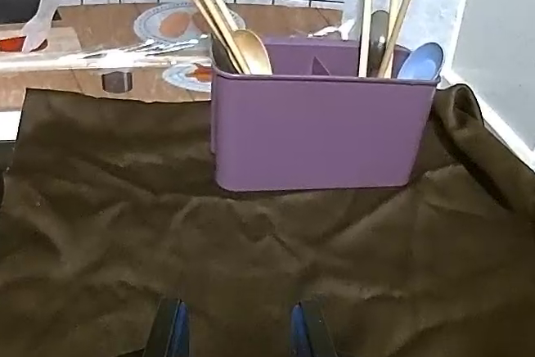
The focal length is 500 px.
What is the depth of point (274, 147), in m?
0.402
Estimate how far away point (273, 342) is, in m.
0.302
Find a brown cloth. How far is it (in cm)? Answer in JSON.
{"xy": [490, 313], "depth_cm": 32.5}
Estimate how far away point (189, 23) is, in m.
0.513
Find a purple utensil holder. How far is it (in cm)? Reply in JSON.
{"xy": [290, 128], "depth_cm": 39.3}
